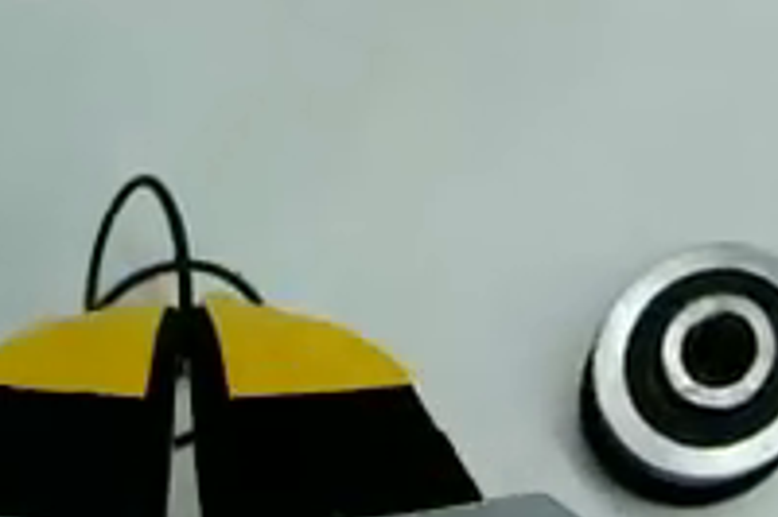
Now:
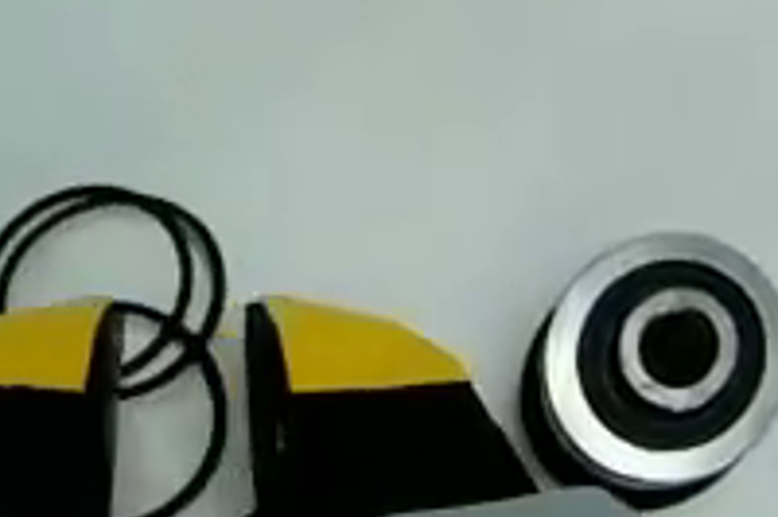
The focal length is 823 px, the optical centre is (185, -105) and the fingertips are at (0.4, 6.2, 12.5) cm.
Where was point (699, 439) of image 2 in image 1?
[740, 436]
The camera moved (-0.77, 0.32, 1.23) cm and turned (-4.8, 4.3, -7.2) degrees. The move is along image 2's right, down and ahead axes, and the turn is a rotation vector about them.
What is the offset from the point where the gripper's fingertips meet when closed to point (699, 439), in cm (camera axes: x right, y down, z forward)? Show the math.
In image 1: (740, 436)
Lens distortion: too large to triangulate
Depth by eye ≈ 8.1 cm
Right of the camera ≈ 7.4 cm
Down from the camera ≈ 7.8 cm
From the fingertips = (right, down, depth) - fingertips = (7.4, 7.8, 8.1) - (0.4, 6.2, 12.5) = (7.0, 1.6, -4.4) cm
Between the fingers? no
